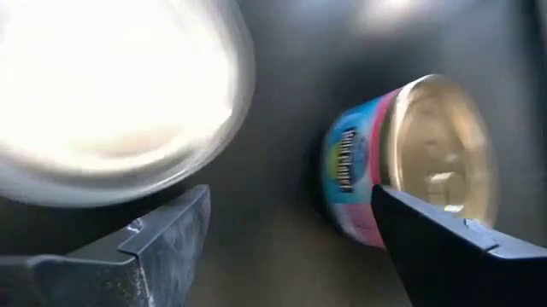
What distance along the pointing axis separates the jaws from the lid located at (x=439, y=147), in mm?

Approx. 21 millimetres.

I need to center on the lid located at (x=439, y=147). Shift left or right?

Looks like right.

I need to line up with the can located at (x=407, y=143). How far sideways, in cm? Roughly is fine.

Probably 4 centimetres right.

